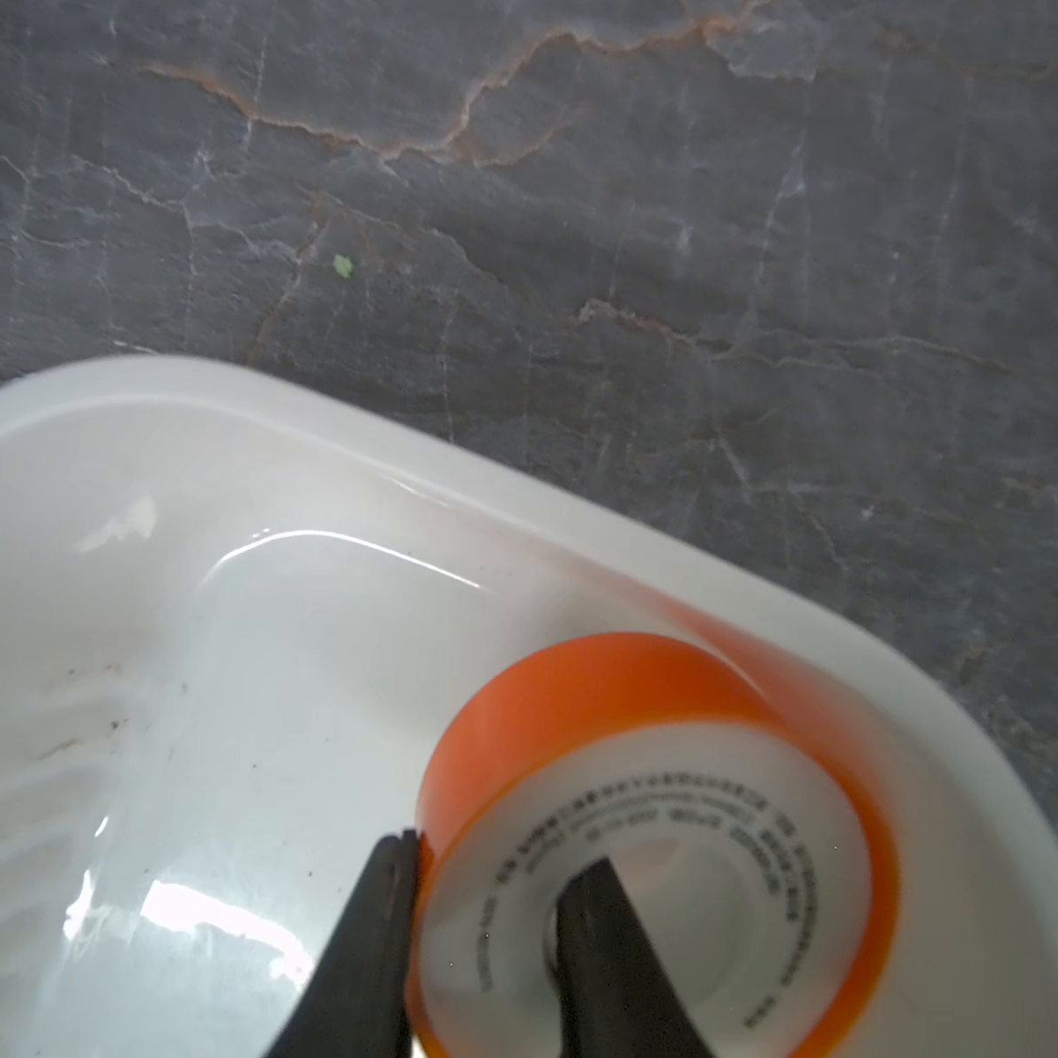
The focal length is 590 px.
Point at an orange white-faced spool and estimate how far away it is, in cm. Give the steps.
Position in the image: (617, 751)
Endpoints: (423, 845), (893, 845)
Span in the image = 893 - 423 = 470 px
Real span ≈ 6.5 cm
Distance = focal length × real span / span in the image = 590 × 6.5 / 470 = 8.2 cm
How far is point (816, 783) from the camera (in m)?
0.079
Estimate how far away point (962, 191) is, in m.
0.130
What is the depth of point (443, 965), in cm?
7.7
